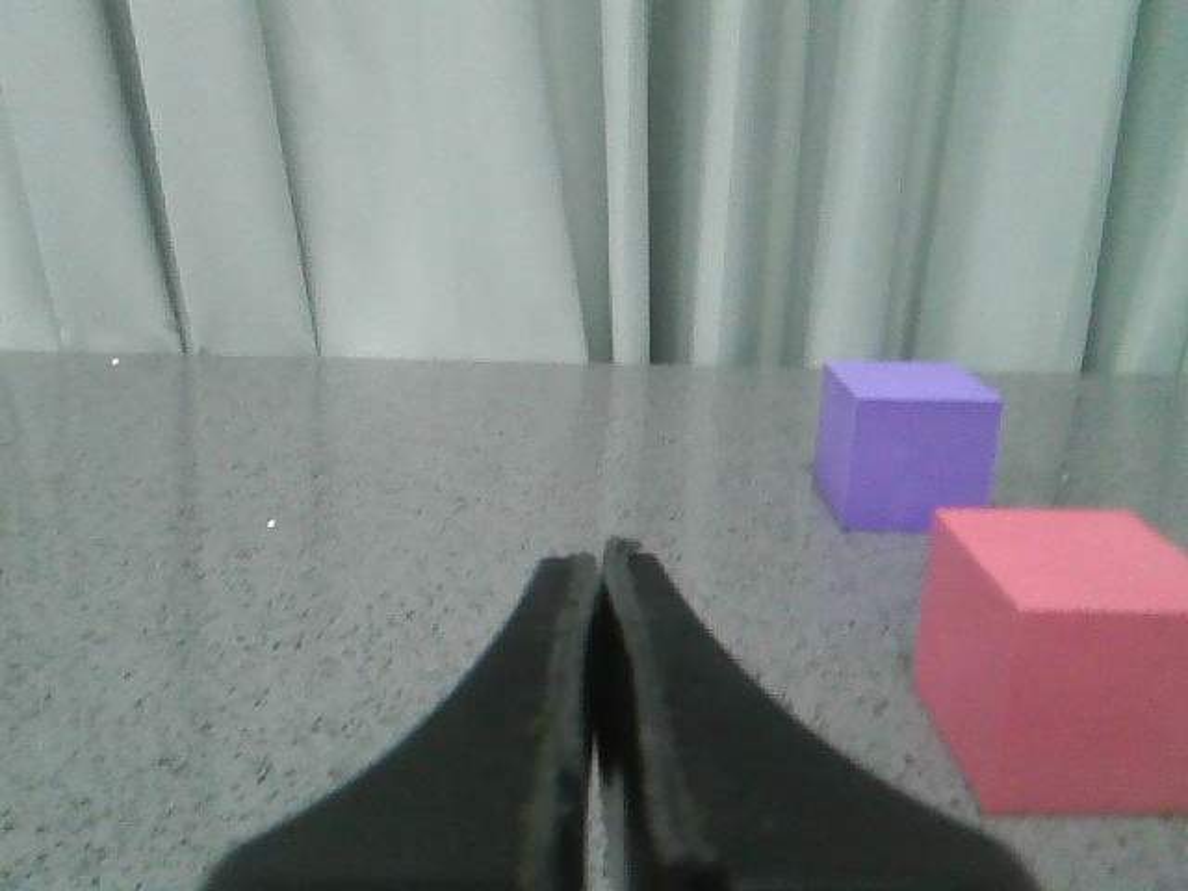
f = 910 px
> Can you estimate how wide the purple block at (910,427) actually is?
79mm
> Estimate depth: the purple block at (910,427).
385mm
> What depth does the camera see the pink-red block at (1053,611) at?
225mm
